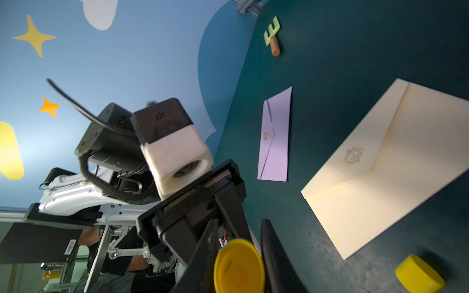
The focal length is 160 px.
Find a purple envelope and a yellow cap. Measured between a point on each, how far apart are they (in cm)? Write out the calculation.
Purple envelope: pixel (272, 167), depth ~ 40.9 cm
Yellow cap: pixel (419, 278), depth ~ 15.7 cm
Offset across the image ~ 9.8 cm
Depth offset = 40.9 - 15.7 = 25.2 cm
Distance = sqrt(offset across the image**2 + depth offset**2) = sqrt(9.8**2 + 25.2**2) = 27.0 cm
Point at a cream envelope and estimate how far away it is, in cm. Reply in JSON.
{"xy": [403, 154], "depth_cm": 20.4}
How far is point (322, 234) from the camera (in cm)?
26.5
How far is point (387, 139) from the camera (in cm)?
22.1
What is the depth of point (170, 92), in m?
0.672
